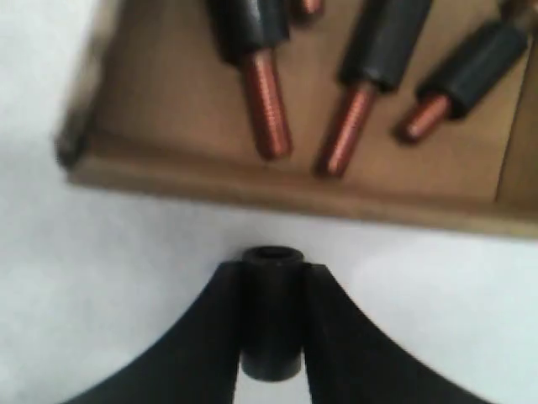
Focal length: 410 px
Suppose someone pokes the cardboard box located at (157,124) so it slides left in the picture; does it go away from the centre or toward the centre of the frame?
(a) away from the centre
(b) toward the centre
Answer: a
Which side of the photo is the cardboard box located at (157,124) on, right or left?
(a) left
(b) right
Answer: a
